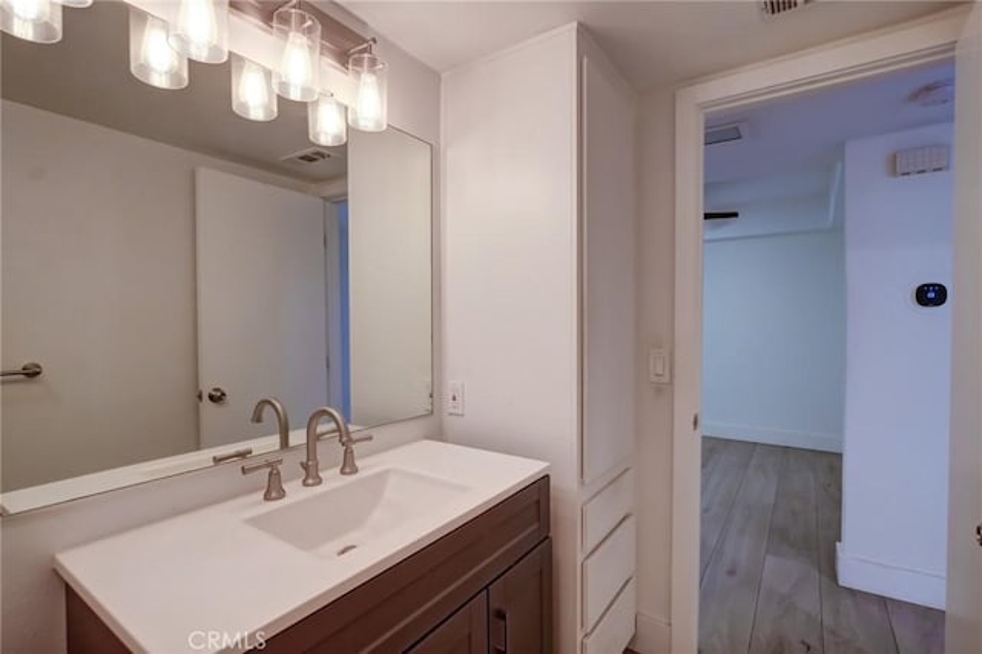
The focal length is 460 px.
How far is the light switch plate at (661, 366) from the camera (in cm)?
181.8
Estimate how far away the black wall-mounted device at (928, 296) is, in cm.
212.3
